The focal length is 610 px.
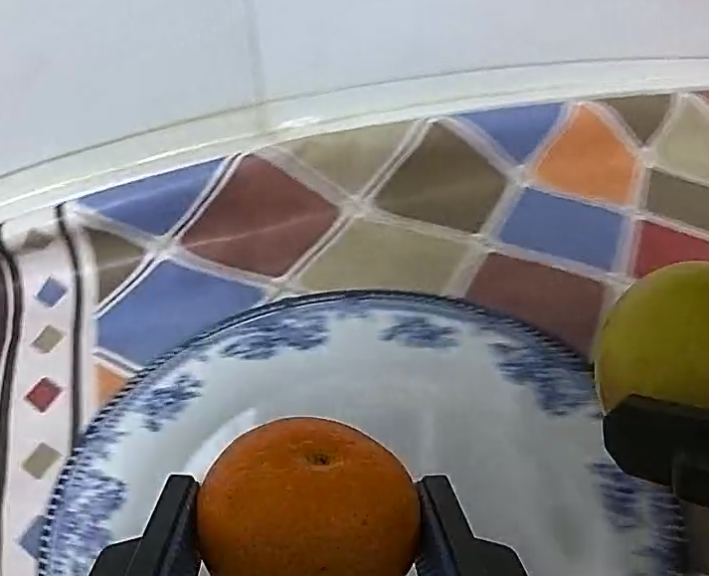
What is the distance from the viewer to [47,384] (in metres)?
0.249

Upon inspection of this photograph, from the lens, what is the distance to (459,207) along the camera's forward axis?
350mm

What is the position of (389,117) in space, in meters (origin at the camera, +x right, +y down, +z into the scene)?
(0.021, -0.098, 0.343)

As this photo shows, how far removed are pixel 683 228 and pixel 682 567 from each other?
9.29 inches

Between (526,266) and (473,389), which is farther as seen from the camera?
(526,266)

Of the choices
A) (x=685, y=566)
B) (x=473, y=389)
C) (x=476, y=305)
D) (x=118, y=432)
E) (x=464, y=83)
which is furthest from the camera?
(x=464, y=83)

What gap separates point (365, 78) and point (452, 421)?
212 millimetres

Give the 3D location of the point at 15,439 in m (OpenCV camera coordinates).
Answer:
(-0.144, 0.063, 0.225)

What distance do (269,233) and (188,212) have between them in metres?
0.046

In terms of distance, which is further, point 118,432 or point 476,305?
point 476,305

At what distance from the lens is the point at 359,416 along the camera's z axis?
22.9cm

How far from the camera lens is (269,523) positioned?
9.7cm

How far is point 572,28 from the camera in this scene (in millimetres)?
375

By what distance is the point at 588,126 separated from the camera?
376mm

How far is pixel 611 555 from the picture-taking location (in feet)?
0.574

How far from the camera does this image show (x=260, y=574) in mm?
96

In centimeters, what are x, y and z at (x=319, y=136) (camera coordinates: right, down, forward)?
(-1.8, -8.3, 32.9)

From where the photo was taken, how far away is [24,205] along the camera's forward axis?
0.287m

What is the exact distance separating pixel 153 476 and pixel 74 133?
19.3cm

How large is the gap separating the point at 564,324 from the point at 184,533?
22.0 centimetres

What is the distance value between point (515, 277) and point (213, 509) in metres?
0.232

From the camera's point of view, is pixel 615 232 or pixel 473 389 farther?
pixel 615 232

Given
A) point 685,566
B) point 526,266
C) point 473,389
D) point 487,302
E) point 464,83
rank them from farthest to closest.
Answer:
point 464,83
point 526,266
point 487,302
point 473,389
point 685,566
